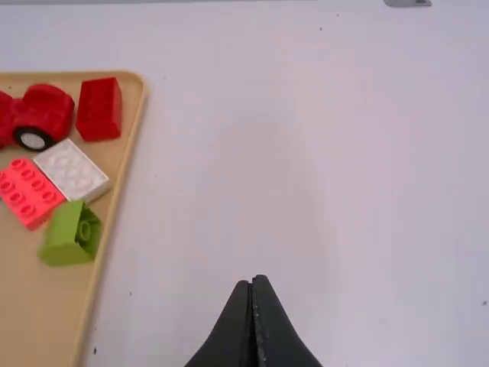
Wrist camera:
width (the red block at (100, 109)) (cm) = 4
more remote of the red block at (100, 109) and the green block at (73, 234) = red block
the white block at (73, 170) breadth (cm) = 3
